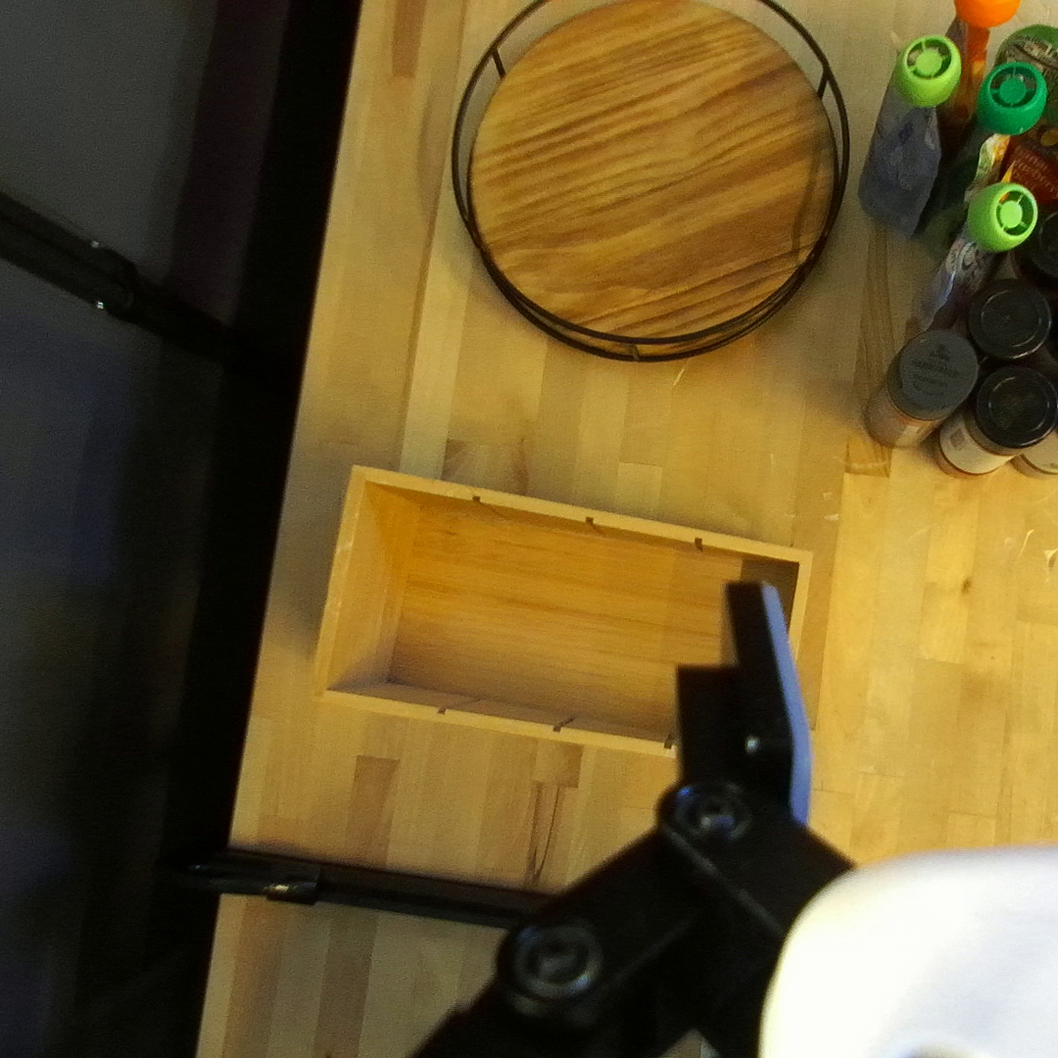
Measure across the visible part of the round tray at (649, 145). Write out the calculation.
Physical size ≈ 24.6 cm
Opposite edges: (453, 180), (844, 180)
Size in pixels = 844 − 453 = 391 px
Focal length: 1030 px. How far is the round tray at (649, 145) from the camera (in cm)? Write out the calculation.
Distance from the camera = focal length × physical size / size in pixels = 1030 × 24.6 / 391 = 64.8 cm
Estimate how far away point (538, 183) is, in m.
0.65
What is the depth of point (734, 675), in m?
0.13
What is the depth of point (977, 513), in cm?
63.3
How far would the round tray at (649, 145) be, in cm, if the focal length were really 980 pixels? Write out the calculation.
Distance from the camera = focal length × physical size / size in pixels = 980 × 24.6 / 391 = 61.7 cm
